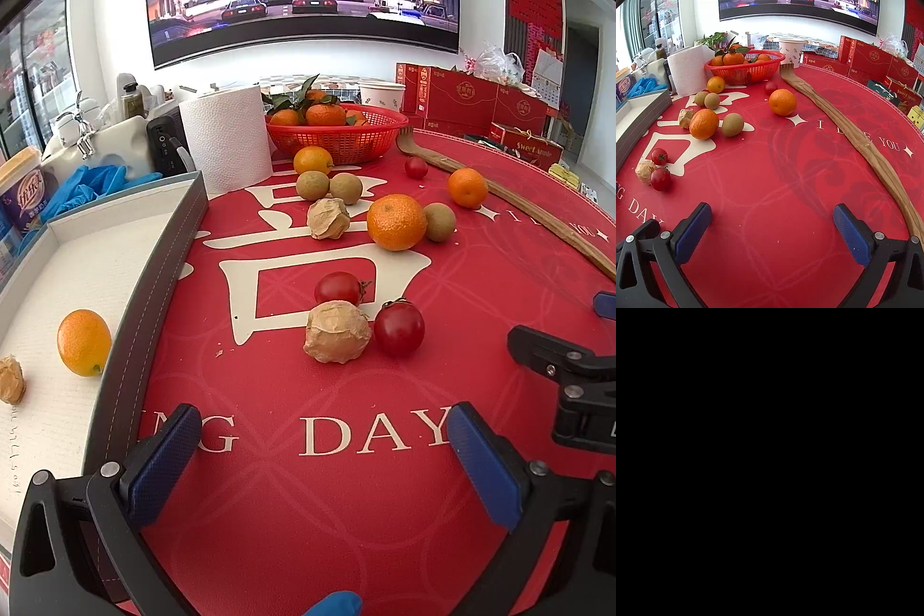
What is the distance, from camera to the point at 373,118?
321 mm

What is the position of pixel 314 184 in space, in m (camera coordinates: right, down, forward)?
(0.004, -0.096, 0.214)

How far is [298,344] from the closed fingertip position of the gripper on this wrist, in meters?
0.029

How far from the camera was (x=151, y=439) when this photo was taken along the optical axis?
78 millimetres

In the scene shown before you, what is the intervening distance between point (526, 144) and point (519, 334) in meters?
1.600

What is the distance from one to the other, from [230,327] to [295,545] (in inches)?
4.23

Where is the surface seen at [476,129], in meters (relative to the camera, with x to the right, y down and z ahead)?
(0.839, -0.932, 1.097)

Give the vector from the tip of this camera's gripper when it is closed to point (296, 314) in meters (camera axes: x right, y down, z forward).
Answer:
(-0.013, -0.038, 0.022)

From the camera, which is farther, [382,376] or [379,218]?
[379,218]

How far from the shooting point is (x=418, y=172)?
0.816ft

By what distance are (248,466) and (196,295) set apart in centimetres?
10.5

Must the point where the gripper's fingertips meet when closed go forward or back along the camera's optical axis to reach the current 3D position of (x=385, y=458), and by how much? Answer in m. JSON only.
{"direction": "back", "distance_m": 0.029}

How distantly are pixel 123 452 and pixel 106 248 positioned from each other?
7.89 inches

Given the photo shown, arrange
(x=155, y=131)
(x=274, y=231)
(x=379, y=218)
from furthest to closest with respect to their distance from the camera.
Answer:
(x=155, y=131) → (x=274, y=231) → (x=379, y=218)

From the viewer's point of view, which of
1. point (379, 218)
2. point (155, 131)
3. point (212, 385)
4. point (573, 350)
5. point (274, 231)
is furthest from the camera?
point (155, 131)

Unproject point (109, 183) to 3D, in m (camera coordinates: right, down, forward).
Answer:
(-0.221, -0.140, 0.245)

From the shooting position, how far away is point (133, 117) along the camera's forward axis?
0.219 meters

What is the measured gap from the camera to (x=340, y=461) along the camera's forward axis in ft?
0.328

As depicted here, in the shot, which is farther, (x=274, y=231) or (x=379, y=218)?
(x=274, y=231)

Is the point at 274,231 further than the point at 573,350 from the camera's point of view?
Yes

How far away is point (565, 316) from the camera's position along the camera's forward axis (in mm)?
134

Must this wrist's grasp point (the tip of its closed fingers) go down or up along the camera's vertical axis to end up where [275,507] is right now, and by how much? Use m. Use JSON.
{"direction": "down", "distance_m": 0.032}

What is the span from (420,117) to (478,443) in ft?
4.996

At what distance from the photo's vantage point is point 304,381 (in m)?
0.125

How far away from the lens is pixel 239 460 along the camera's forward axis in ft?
0.336

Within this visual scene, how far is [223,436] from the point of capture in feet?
0.359

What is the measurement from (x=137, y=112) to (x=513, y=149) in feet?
4.735
